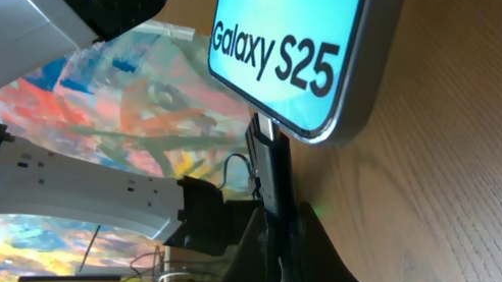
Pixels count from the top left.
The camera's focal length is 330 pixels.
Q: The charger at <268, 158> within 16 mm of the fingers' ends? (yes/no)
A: No
